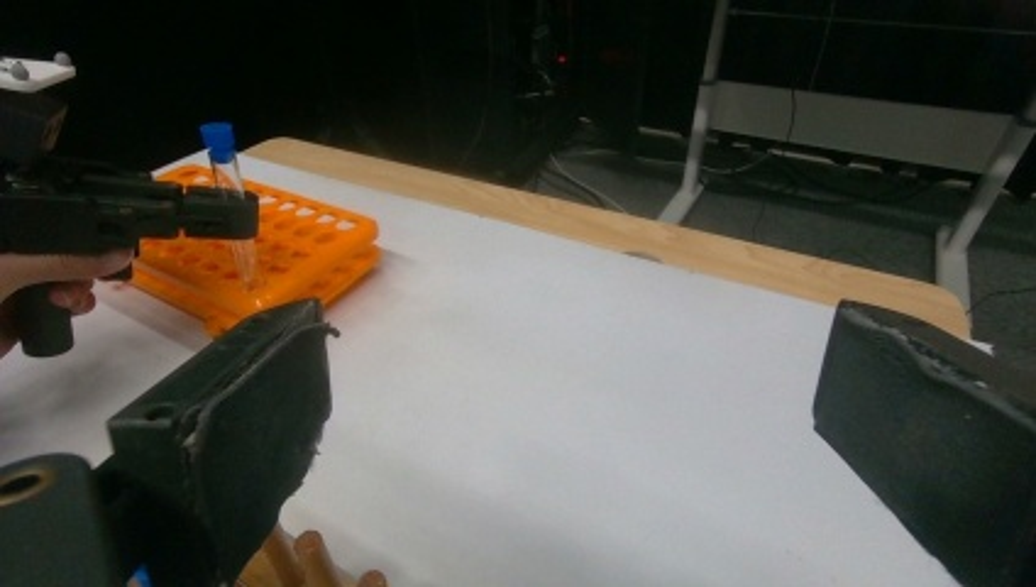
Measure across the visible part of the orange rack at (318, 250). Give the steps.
True size ~ 18.9 cm
Edges: (136, 284), (372, 221)
Size in pixels = sqrt((372 - 136)**2 + (284 - 221)**2) = 244 px
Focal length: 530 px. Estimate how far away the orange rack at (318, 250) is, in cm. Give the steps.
Depth = focal length * true size / size in pixels = 530 * 18.9 / 244 = 41.1 cm
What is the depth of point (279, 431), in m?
0.074
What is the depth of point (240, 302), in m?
0.341
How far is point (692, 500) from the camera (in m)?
0.274
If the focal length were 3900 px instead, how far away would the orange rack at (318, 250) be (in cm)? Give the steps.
Depth = focal length * true size / size in pixels = 3900 * 18.9 / 244 = 302.1 cm
